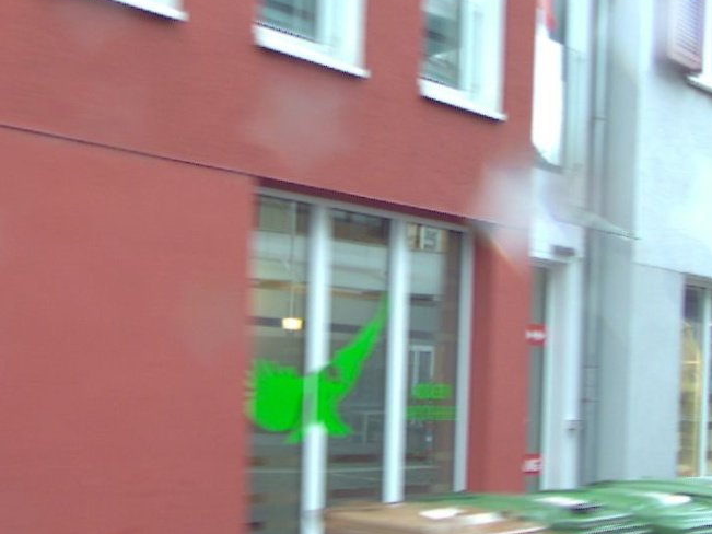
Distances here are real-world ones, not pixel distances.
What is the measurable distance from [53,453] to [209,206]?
1.50 m

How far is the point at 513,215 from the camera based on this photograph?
7.57 metres

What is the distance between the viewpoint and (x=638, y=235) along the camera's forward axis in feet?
29.1

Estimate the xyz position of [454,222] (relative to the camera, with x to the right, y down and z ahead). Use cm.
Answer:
(60, -26, 740)

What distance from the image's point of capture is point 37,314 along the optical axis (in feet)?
15.3

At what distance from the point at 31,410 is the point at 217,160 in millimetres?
1620

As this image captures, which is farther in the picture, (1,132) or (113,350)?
(113,350)

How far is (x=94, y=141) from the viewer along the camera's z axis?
4.95 m

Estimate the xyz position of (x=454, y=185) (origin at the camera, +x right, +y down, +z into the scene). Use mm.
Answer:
(568, -469, 7093)

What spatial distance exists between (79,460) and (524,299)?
12.2ft

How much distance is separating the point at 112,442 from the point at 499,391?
3.18 metres

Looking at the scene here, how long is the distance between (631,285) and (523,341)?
1563mm

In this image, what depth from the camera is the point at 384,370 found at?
6.85 metres

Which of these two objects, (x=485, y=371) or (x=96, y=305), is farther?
(x=485, y=371)

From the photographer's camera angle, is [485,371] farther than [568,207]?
No

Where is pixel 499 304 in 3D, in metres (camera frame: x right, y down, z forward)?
(0.89, 0.25, 7.44)

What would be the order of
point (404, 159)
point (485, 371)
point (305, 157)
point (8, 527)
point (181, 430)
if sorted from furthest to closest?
point (485, 371) > point (404, 159) > point (305, 157) > point (181, 430) > point (8, 527)

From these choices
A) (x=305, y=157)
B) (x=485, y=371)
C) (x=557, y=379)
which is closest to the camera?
(x=305, y=157)

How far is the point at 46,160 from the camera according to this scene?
4.74 m

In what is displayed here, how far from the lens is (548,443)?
8.73 metres

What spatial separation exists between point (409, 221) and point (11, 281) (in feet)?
10.00

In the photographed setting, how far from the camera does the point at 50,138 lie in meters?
4.79

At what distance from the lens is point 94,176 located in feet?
16.2
